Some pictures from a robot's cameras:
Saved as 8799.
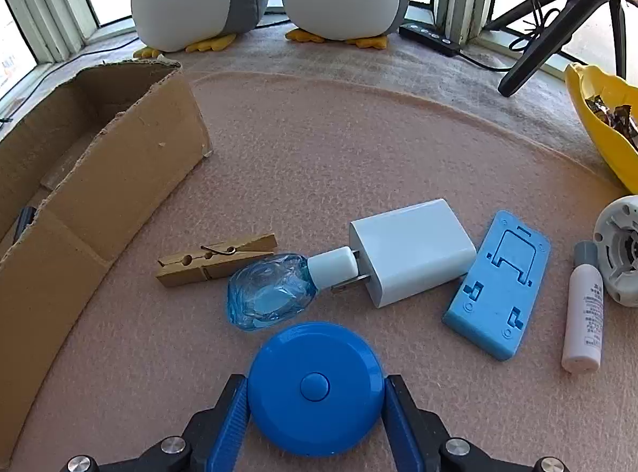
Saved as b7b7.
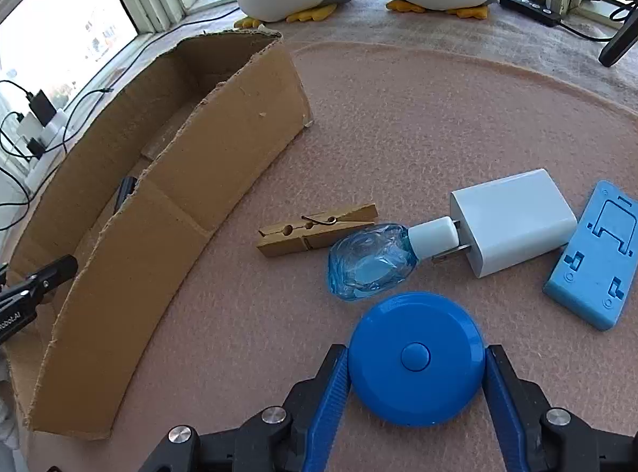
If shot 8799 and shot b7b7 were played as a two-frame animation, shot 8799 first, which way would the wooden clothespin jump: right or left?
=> right
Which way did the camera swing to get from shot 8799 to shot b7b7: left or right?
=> left
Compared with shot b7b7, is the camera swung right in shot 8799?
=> yes
